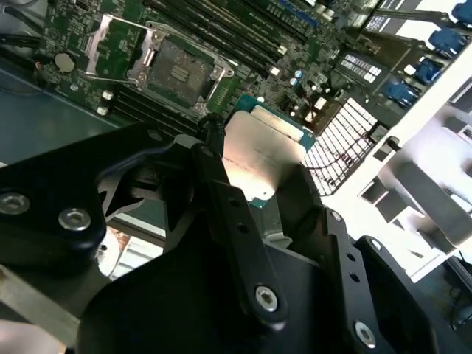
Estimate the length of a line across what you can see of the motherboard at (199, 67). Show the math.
True span ≈ 32.5 cm
Edge pixels: (36, 67), (332, 67)
Span in pixels = 332 − 36 = 296 px
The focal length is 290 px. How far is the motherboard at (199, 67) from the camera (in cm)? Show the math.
Depth = focal length × true span ÷ span in pixels = 290 × 32.5 ÷ 296 = 31.8 cm
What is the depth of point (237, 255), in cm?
7.1
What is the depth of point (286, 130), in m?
0.14
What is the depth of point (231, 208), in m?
0.09
